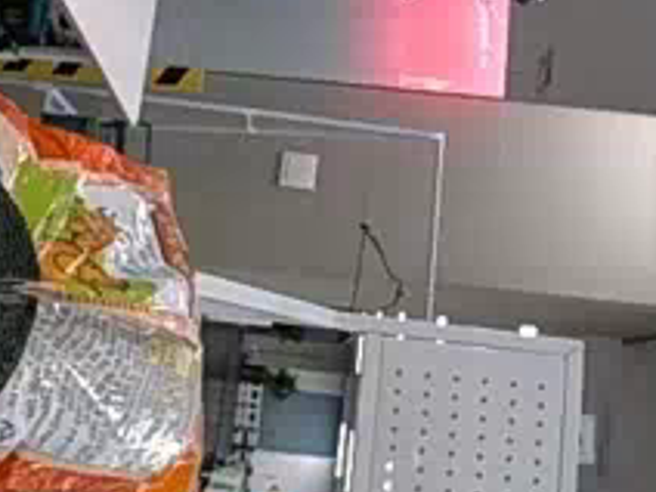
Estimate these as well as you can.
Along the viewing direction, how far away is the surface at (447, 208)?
Roughly 2.318 metres
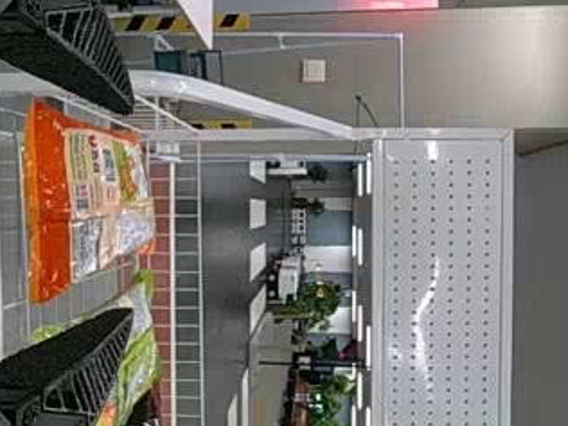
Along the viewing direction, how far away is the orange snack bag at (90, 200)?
Roughly 0.354 metres
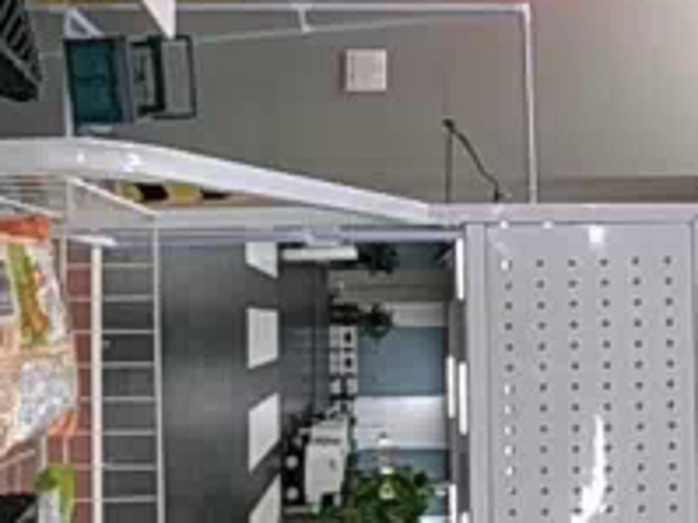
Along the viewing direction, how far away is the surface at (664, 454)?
Roughly 0.586 metres
